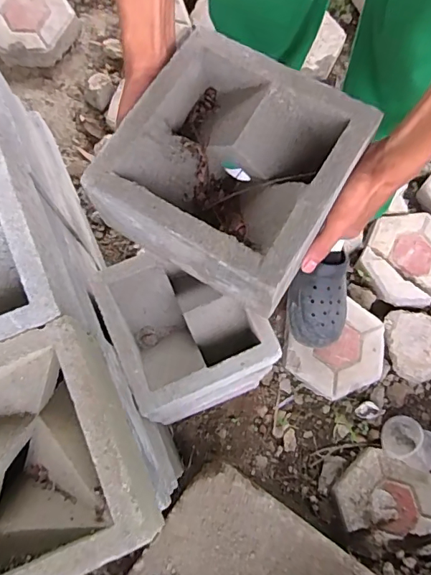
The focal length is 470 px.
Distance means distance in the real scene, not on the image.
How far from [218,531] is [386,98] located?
723mm

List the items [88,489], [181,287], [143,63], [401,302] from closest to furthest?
[88,489] < [143,63] < [181,287] < [401,302]

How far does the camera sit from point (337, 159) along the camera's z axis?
0.417m

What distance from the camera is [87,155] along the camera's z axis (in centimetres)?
109.6

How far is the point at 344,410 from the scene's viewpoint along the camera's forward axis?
3.167 feet

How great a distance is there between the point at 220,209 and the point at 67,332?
180 mm

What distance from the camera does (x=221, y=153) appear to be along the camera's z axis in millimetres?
451

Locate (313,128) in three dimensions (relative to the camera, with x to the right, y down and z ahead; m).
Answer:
(0.096, -0.155, 0.465)

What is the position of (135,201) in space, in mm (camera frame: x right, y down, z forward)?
(-68, -74, 410)

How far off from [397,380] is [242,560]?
46.3cm

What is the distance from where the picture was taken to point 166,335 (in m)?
0.665

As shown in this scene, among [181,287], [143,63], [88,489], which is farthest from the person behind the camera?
[181,287]

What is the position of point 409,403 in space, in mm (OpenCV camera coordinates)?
(408, 245, 982)

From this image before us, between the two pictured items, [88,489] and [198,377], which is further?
[198,377]

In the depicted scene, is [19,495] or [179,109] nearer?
[19,495]

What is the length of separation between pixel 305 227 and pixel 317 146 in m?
0.112

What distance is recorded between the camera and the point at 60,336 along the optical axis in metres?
0.412

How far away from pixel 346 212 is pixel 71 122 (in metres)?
0.875

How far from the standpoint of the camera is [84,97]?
1125mm

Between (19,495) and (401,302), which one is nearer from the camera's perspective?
(19,495)

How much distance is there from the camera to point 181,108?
1.576 ft

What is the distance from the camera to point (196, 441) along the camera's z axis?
92.4 cm

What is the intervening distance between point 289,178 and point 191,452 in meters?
0.646
